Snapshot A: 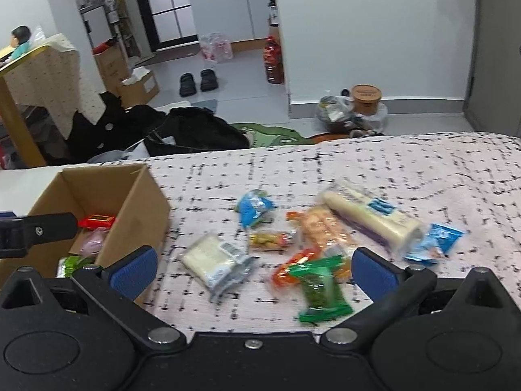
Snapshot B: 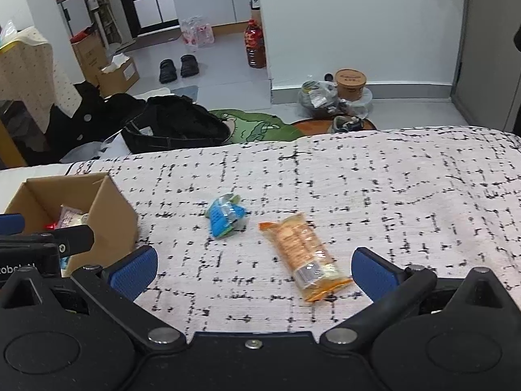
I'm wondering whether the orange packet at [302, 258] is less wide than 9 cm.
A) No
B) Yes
B)

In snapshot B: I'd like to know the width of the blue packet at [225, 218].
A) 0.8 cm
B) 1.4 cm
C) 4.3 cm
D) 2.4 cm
C)

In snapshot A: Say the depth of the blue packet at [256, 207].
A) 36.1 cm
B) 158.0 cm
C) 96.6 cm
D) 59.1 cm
A)

